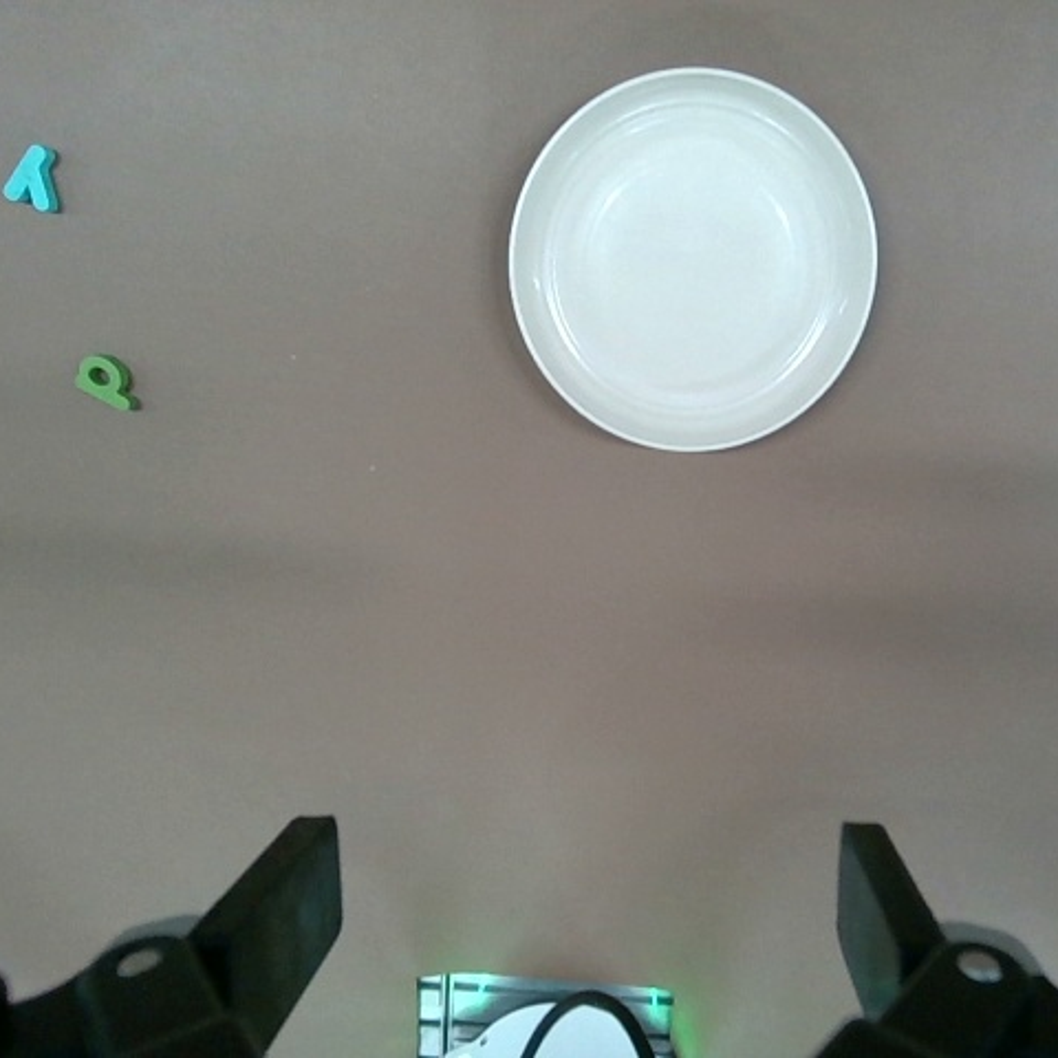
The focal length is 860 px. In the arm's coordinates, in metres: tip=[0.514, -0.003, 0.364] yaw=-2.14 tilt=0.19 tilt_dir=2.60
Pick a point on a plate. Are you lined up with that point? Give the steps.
Plate: at (695, 241)
Where the gripper would land: (624, 447)
Error right in the picture: about 0.041 m
Error up in the picture: about 0.118 m
Picture right, in the arm's axes = (cos(yaw), sin(yaw)) = (cos(-2.14), sin(-2.14)) = (-0.539, -0.842)
Picture up, in the arm's axes = (-sin(yaw), cos(yaw)) = (0.842, -0.539)
Move = error right * picture right + error up * picture up = 0.041 * (-0.539, -0.842) + 0.118 * (0.842, -0.539) = (0.077, -0.098) m
Goal = tip + move = (0.514, -0.003) + (0.077, -0.098) = (0.591, -0.101) m
Distance to move = sqrt(0.077^2 + (-0.098)^2) = 0.125 m
Lined up (within 0.02 m)? 0.125 >= 0.02, so no
